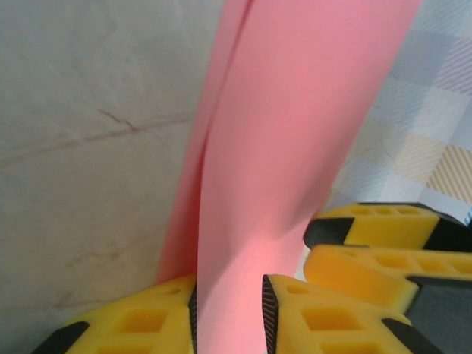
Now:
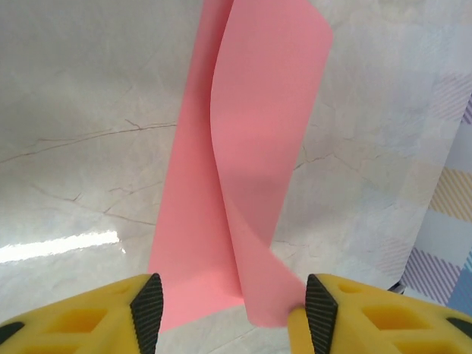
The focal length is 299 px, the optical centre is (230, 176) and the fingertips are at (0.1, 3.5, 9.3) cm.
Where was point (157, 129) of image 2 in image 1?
[170, 127]
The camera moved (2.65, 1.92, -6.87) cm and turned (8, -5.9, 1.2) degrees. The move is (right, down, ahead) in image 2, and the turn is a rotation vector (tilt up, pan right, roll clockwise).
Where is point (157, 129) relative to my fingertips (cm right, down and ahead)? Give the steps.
Match in image 1: (170, 127)
Lens distortion: small
With the camera's turn undone = (170, 127) rotated by (-8, 5.9, -1.2) degrees = (202, 171)
Parallax in x = 202 − 157 = 45 px
Pixels from centre = 202 − 230 = -28 px
Depth = (focal length × move right − pixels from centre × move ahead) ÷ parallax = (299 × 2.65 − (-28) × (-6.87)) ÷ 45 = (792.35 − 192.36) ÷ 45 = 599.99 ÷ 45 = 13.3 cm
Right of the camera = (x − centre x) × depth ÷ focal length = (157 − 230) × 13.3 ÷ 299 = -3.2 cm
Down from the camera = (y − centre y) × depth ÷ focal length = (129 − 176) × 13.3 ÷ 299 = -2.1 cm
Offset = (right, down, depth) − fingertips = (-3.2, -2.1, 13.3) − (0.1, 3.5, 9.3) = (-3.3, -5.6, 4.0) cm
Between the fingers? no
